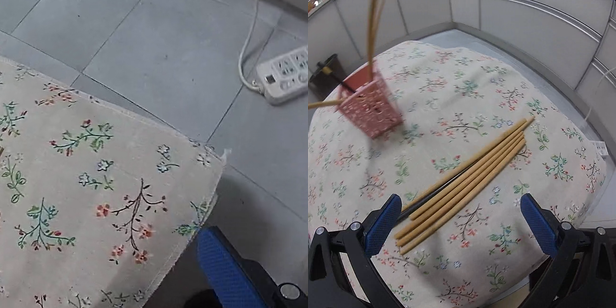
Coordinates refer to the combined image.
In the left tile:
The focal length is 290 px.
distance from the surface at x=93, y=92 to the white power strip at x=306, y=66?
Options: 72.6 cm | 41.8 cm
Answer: 41.8 cm
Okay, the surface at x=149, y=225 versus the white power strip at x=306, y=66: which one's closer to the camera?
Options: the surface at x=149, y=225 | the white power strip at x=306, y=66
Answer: the surface at x=149, y=225
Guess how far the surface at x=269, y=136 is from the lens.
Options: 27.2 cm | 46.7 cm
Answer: 46.7 cm
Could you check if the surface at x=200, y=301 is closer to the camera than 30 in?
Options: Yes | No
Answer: Yes
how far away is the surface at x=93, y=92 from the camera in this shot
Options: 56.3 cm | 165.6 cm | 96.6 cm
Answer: 56.3 cm
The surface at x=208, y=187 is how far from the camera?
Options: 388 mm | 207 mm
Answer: 207 mm
